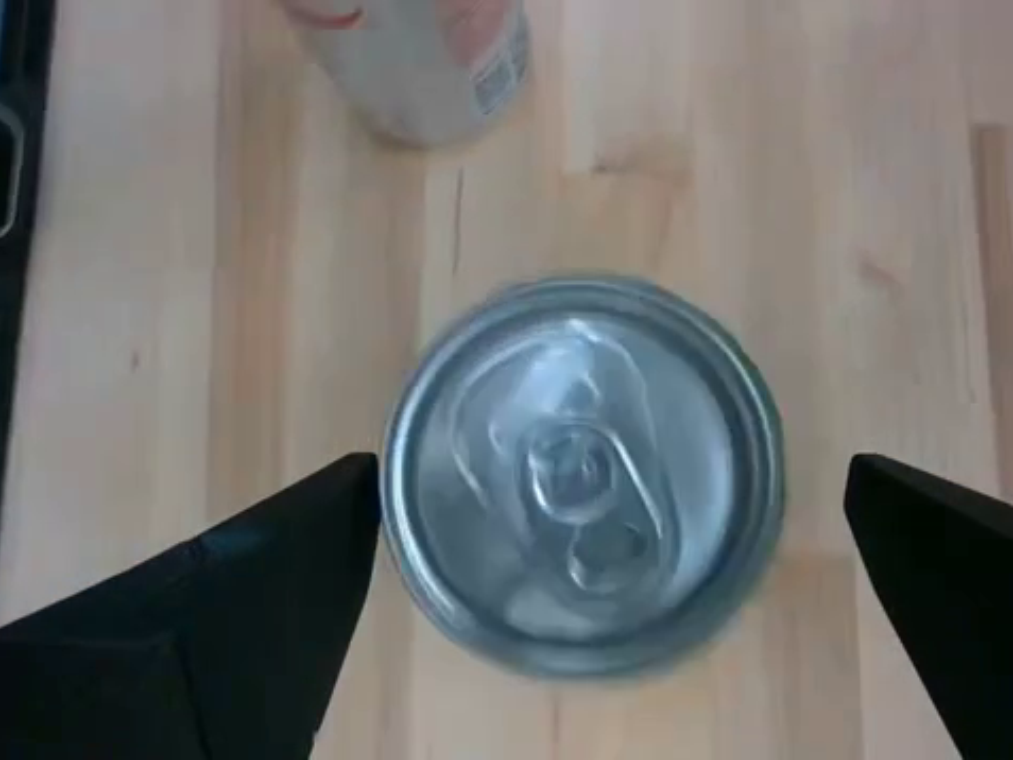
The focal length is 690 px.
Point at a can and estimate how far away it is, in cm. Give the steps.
Location: (582, 451)
Edges: (383, 476), (782, 476)
Size in pixels = 782 - 383 = 399 px
Real size: about 5.9 cm
Distance from the camera = focal length * real size / size in pixels = 690 * 5.9 / 399 = 10.2 cm
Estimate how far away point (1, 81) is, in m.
0.245
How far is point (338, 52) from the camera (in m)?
0.177
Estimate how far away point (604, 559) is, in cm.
10.0
